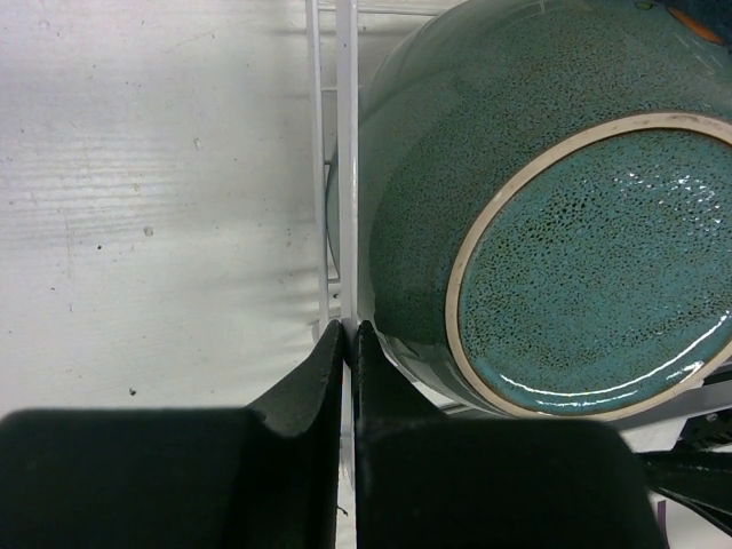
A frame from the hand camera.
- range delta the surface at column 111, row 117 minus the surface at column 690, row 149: 0.071 m
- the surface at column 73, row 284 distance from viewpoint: 0.208 m
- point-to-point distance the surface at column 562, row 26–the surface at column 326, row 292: 0.165 m
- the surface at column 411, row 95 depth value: 0.130 m
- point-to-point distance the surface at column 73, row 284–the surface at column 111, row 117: 0.081 m
